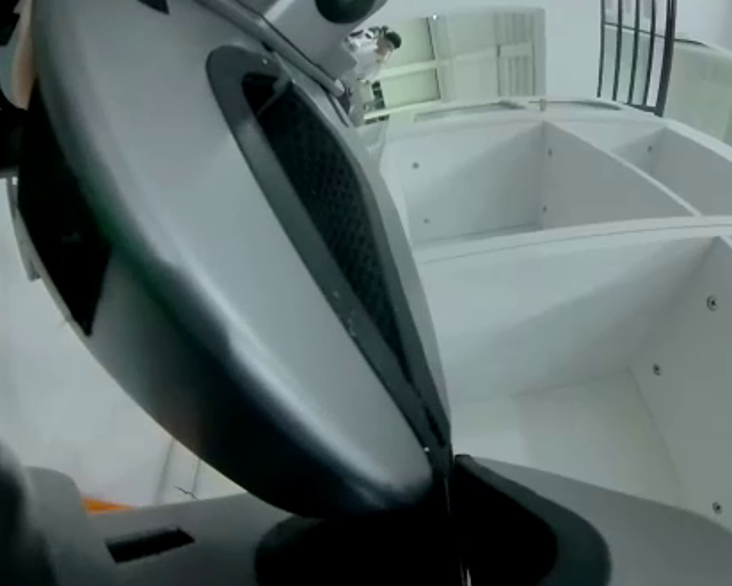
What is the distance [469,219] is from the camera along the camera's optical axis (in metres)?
0.58

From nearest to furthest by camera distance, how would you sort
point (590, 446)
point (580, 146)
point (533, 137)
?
1. point (590, 446)
2. point (580, 146)
3. point (533, 137)

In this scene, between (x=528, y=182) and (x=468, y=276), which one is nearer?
(x=468, y=276)

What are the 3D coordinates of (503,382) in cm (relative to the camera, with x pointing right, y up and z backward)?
(17.4, -11.6, -30.0)

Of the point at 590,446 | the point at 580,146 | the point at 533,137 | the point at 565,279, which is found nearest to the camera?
the point at 565,279

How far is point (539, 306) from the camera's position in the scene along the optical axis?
202mm

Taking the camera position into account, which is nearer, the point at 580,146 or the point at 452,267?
the point at 452,267

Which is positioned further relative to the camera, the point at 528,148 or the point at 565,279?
the point at 528,148

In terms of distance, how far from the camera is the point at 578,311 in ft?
0.67

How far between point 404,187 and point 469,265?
0.44 meters

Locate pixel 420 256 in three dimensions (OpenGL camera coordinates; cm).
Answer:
(3.9, 2.7, -19.4)

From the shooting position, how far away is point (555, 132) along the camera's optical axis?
0.38 metres

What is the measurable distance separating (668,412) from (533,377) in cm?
20.2

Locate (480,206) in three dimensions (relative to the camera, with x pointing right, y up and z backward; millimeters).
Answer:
(252, 201, -559)

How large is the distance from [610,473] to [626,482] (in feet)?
0.09

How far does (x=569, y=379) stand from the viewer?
295 mm

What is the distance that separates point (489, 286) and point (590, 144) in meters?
0.34

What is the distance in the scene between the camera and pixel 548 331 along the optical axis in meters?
0.23

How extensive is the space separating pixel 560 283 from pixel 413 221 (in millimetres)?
465

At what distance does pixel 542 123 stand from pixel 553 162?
0.09 m

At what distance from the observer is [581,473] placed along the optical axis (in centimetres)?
22.8

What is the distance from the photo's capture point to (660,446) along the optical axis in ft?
0.62

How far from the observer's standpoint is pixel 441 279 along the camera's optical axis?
7.47 inches
